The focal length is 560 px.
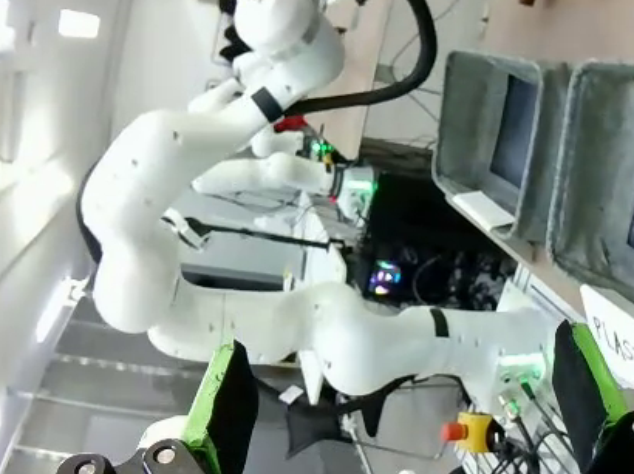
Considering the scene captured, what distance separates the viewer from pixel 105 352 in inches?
175.62

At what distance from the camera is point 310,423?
2.738 metres

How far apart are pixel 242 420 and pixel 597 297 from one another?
0.447 meters

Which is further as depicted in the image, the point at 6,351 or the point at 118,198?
the point at 6,351

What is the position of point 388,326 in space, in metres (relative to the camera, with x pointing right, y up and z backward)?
(0.108, -0.137, -0.845)

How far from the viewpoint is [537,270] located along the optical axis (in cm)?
71.4

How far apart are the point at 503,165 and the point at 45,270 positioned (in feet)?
13.535

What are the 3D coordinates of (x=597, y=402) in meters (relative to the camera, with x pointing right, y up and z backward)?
(0.060, -0.037, -0.107)

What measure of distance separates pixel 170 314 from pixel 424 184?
1.429 metres

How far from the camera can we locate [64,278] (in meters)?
4.698

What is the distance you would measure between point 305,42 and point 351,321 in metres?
0.397

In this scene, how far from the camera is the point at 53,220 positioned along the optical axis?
425.7cm

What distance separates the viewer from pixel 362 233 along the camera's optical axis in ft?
6.836

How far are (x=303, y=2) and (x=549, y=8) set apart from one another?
1.280 feet

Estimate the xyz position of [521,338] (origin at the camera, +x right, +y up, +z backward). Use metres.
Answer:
(0.340, -0.174, -0.890)

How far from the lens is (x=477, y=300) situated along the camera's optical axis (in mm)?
2507

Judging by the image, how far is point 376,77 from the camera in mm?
1780

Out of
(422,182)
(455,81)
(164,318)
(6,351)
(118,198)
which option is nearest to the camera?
(118,198)

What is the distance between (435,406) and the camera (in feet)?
9.187

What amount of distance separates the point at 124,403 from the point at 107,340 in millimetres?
845

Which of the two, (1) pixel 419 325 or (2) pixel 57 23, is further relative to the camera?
(2) pixel 57 23

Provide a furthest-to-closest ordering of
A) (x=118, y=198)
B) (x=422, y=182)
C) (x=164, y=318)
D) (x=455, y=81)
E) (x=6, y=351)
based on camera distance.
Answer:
(x=6, y=351) → (x=422, y=182) → (x=455, y=81) → (x=164, y=318) → (x=118, y=198)

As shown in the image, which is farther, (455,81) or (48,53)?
(48,53)
